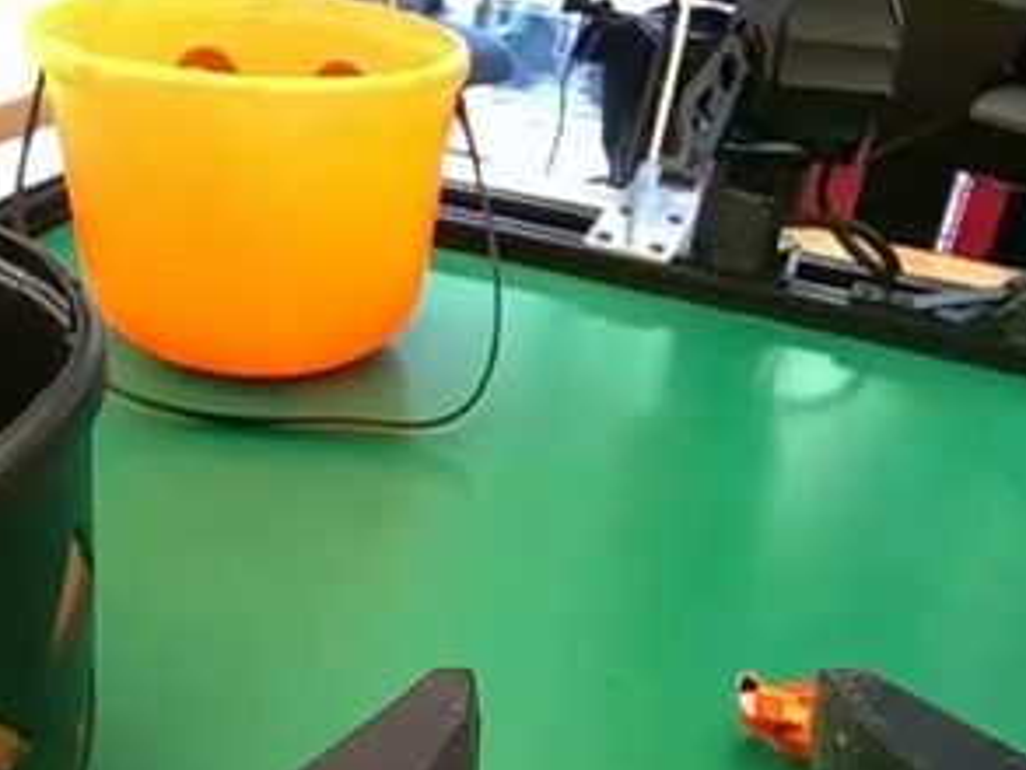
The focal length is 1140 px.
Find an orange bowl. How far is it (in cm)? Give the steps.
Position in the image: (260, 169)
Edges: (68, 182), (442, 182)
Apparent size = 442 - 68 = 374 px
Actual size ≈ 14.9 cm
Depth = focal length · actual size / apparent size = 1140 · 14.9 / 374 = 45.4 cm
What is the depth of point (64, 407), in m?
0.199
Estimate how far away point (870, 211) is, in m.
0.966
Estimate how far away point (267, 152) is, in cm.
41.3
